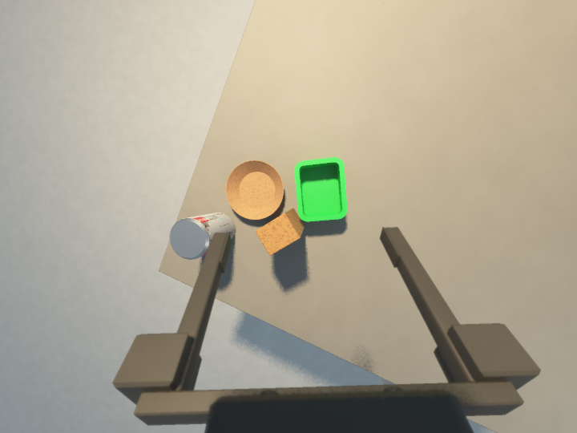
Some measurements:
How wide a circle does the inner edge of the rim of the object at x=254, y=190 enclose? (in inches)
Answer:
4.3 inches.
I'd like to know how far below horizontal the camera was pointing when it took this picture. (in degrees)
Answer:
81°.
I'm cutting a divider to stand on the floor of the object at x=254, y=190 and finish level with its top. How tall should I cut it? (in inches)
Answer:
0.8 inches.
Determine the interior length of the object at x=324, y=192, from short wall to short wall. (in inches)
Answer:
3.5 inches.
